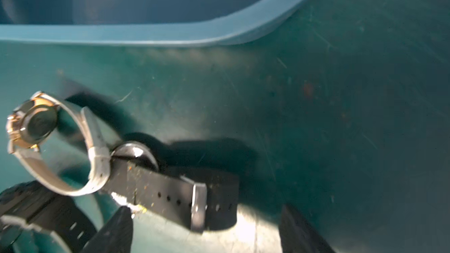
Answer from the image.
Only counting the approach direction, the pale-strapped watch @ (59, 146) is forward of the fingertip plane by 7 centimetres.
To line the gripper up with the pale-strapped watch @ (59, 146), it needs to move 10 centimetres left.
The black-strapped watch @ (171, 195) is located 2 centimetres from the end effector's fingertips.
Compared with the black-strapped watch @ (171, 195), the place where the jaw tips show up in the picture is lower.
